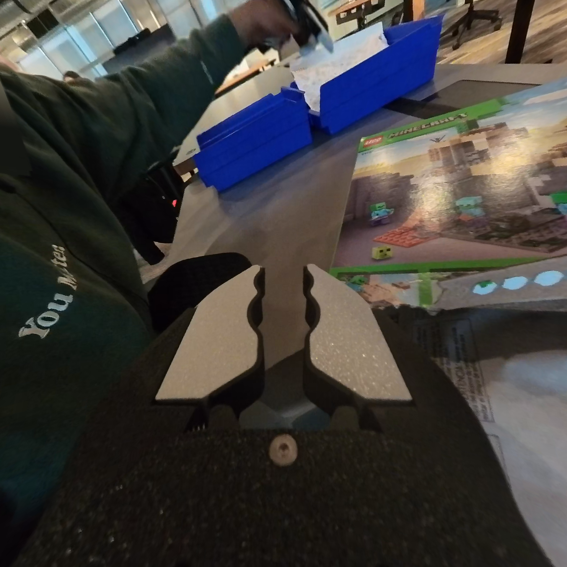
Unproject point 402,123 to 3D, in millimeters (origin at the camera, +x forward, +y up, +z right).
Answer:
(464, 312, 232)

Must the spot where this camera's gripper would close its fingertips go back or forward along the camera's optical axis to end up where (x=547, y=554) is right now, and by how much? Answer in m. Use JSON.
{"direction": "back", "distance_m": 0.064}

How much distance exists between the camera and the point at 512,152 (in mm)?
169

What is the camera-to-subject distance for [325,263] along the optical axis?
0.302 metres

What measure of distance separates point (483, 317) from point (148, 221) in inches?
55.50

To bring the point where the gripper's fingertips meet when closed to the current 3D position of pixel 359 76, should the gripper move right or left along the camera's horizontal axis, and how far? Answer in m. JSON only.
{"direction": "right", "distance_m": 0.158}

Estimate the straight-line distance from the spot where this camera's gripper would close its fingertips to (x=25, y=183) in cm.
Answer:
28.9

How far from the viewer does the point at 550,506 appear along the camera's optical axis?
0.280ft

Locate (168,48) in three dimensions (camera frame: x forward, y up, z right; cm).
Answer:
(41.7, 41.2, -20.2)

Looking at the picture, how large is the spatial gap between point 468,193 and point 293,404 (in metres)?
0.207

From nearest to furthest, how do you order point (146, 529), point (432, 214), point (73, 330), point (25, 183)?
1. point (146, 529)
2. point (432, 214)
3. point (73, 330)
4. point (25, 183)

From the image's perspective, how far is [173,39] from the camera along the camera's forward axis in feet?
16.232

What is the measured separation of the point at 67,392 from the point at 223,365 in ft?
0.723

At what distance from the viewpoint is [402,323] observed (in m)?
0.158

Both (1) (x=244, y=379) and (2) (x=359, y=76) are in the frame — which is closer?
(1) (x=244, y=379)

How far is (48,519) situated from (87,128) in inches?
17.92

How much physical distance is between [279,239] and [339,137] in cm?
33.9

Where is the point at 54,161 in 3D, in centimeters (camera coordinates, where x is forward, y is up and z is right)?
(26.0, 13.3, -25.0)

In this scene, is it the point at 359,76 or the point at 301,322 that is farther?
the point at 359,76

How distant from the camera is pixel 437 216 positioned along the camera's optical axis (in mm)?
158

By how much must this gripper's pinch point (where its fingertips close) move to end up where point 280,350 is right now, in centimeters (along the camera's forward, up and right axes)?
(10.2, -7.8, -0.3)

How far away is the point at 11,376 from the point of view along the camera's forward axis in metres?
0.176

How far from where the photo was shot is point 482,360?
123 millimetres

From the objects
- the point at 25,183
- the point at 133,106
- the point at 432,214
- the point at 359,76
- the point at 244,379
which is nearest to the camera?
the point at 244,379

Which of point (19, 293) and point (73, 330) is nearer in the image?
point (19, 293)

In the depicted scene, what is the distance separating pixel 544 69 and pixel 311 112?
406mm

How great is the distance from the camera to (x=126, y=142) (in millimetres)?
375
